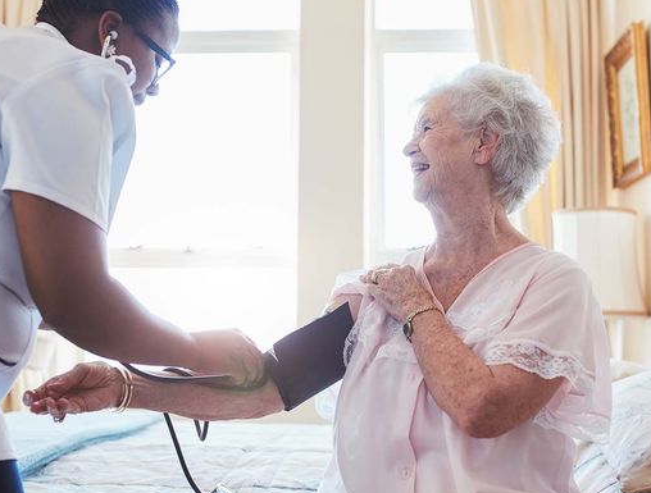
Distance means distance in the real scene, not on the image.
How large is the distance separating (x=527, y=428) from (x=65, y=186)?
0.68 metres

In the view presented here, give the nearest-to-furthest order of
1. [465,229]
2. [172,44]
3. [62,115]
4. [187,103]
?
[62,115] < [172,44] < [465,229] < [187,103]

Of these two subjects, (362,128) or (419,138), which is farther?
(362,128)

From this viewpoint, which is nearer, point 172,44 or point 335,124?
point 172,44

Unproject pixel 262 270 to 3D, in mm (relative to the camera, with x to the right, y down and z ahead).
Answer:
(-249, 96, 3190)

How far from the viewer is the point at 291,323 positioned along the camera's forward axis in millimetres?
3071

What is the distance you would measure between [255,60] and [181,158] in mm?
509

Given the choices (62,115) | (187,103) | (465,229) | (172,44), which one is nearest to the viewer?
(62,115)

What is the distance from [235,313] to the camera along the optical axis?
312cm

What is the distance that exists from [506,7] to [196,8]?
1270 mm

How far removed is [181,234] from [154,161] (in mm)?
310

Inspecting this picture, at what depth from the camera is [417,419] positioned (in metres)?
1.09

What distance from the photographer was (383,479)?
3.52 ft

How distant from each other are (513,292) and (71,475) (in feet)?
3.15

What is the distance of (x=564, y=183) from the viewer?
10.6 feet

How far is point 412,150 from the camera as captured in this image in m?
1.31

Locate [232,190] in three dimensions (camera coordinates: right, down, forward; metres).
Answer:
(-0.39, -0.24, 3.44)

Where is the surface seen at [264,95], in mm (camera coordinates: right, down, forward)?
(-255, -633, 3409)

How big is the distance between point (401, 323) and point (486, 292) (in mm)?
130

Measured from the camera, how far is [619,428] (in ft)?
4.83

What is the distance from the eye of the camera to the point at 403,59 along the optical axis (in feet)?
10.4

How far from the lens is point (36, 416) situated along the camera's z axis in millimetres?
2181

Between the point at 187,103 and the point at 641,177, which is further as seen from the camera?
the point at 187,103
